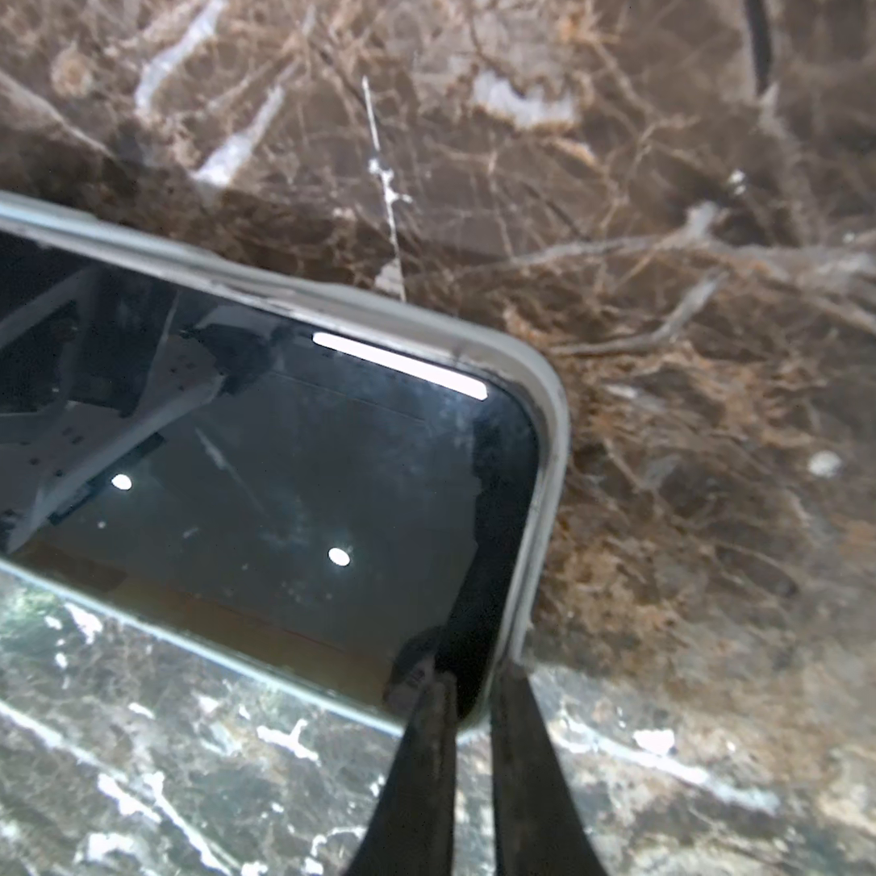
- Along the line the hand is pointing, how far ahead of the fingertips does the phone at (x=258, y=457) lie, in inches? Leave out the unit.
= 0.8
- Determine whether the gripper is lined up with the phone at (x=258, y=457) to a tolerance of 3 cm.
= no
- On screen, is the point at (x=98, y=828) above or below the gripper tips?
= below
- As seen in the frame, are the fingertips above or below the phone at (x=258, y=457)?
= below
